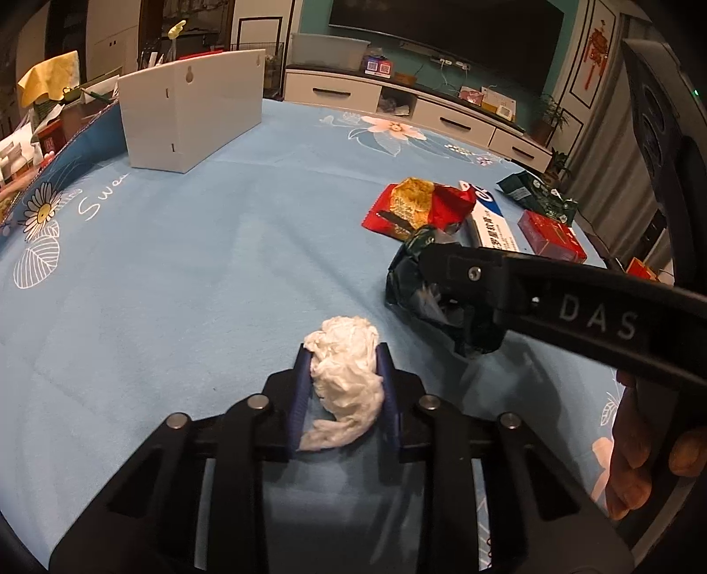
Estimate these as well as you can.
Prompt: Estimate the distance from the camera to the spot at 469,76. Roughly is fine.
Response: 1.39 meters

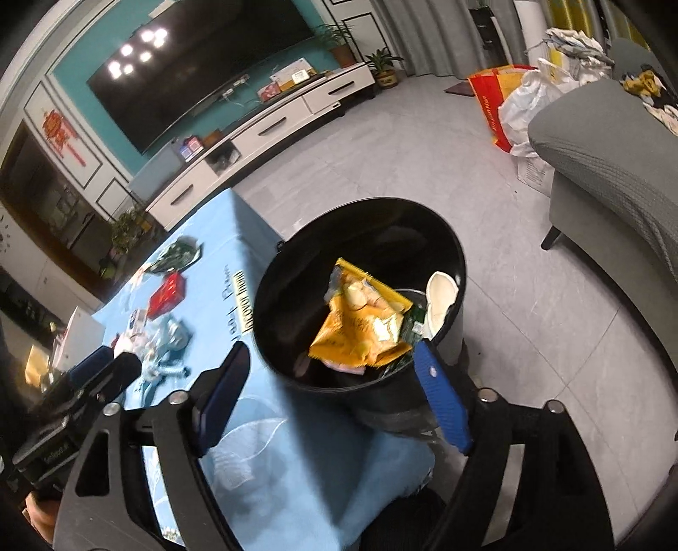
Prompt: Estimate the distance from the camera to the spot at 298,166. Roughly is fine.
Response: 1.51 meters

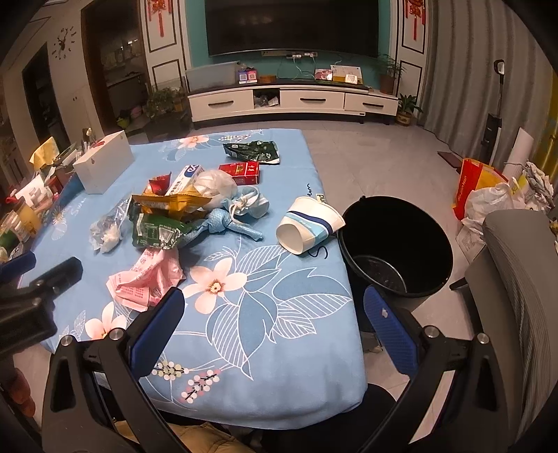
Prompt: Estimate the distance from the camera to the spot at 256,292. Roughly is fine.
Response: 0.27 meters

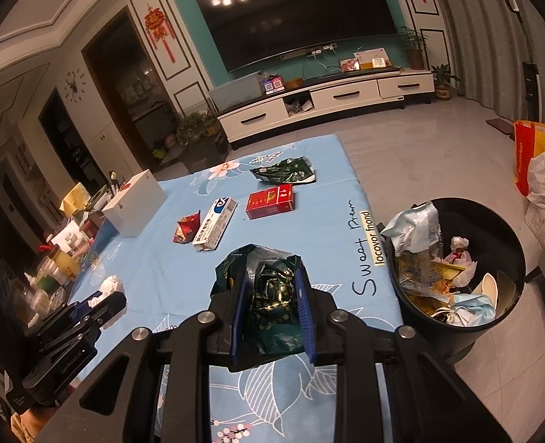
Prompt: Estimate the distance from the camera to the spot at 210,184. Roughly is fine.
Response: 0.62 meters

